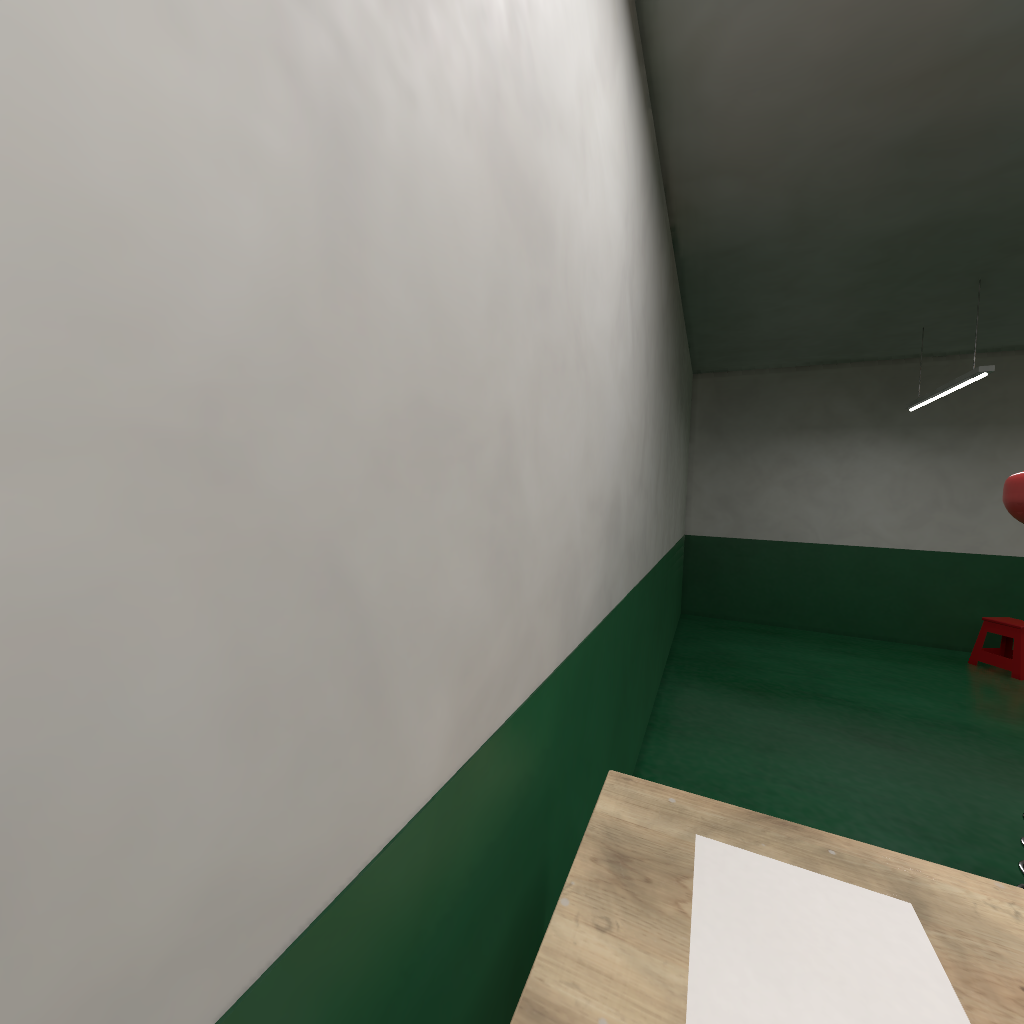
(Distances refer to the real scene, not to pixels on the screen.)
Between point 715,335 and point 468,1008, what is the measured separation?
4749 mm

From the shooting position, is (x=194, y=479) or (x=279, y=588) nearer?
(x=194, y=479)

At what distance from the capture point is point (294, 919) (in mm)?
381

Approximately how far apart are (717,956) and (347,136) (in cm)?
101.7

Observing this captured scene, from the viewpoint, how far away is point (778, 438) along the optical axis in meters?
5.141

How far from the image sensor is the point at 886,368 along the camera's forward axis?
15.494ft

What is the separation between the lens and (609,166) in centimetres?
123.8

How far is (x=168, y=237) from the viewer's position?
0.270 m

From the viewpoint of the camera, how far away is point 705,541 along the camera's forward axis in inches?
215.48

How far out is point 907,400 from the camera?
465.5 cm

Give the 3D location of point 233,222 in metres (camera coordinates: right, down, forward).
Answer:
(-0.191, -0.199, 0.305)

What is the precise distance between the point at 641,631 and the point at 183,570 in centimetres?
227.2

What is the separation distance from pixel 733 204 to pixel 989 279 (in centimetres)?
218.0

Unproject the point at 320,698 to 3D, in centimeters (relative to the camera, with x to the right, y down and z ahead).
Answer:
(-17.0, 16.6, 39.5)

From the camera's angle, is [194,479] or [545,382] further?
[545,382]

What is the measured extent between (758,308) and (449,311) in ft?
13.011

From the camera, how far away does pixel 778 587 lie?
5159 millimetres

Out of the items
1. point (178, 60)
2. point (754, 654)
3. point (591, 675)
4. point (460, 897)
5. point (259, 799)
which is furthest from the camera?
point (754, 654)

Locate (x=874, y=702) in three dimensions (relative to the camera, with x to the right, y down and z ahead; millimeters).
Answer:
(2633, 1384, 3223)

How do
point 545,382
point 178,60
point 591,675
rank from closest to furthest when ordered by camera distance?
point 178,60, point 545,382, point 591,675

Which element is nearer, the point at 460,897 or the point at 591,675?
the point at 460,897

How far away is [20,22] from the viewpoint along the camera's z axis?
210 mm

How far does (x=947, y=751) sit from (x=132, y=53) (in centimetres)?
398.6
